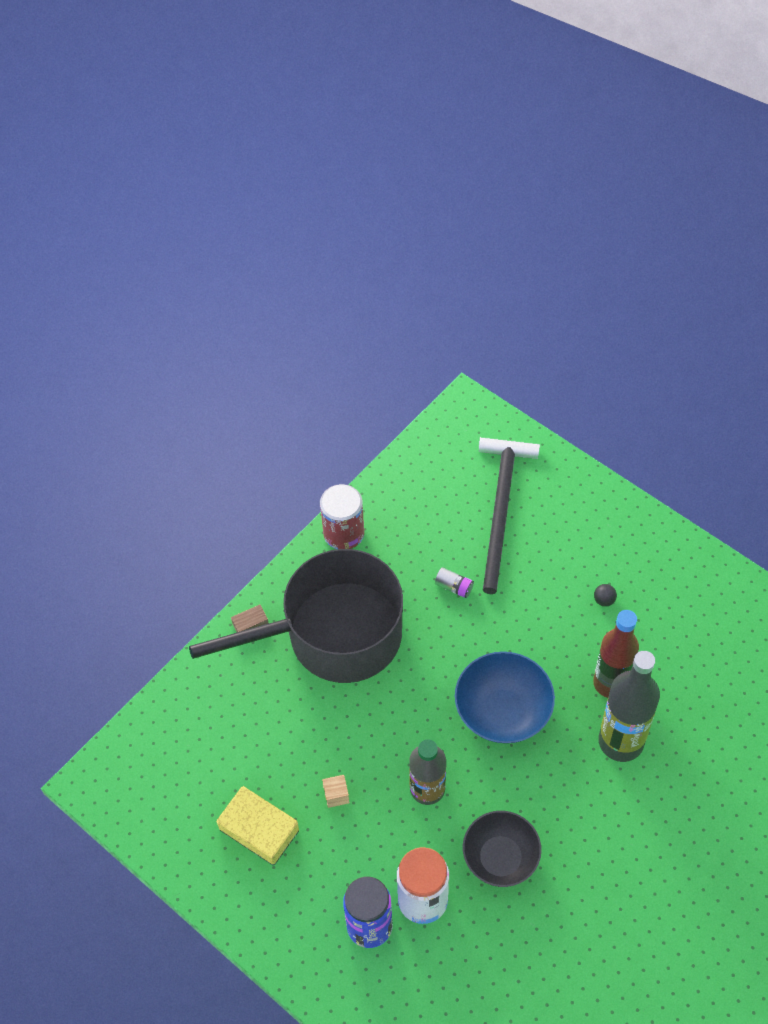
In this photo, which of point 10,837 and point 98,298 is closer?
point 10,837

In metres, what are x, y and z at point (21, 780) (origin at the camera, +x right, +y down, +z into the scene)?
(-0.803, 0.595, 3.266)

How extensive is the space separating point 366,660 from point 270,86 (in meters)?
2.509

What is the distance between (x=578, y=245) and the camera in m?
4.055

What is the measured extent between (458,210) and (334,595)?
186.1 centimetres

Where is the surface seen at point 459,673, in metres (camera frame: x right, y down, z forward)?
(0.128, 0.274, 2.506)

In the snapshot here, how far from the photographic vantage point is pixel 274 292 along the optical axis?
3990 millimetres

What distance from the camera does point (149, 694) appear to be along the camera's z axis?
2.498 meters

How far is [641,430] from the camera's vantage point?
372.5cm

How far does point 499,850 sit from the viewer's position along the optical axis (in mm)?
2337

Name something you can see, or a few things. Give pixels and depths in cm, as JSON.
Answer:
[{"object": "bowl", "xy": [502, 848], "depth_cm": 233.9}, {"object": "ball", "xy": [605, 595], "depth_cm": 253.7}]

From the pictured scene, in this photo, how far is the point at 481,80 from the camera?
4.406 metres

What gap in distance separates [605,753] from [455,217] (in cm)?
209.8

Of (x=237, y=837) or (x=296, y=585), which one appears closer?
(x=237, y=837)

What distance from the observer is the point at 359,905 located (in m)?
2.155

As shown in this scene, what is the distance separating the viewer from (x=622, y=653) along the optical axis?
7.697 ft

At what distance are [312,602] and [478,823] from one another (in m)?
0.499

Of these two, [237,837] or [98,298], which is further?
[98,298]
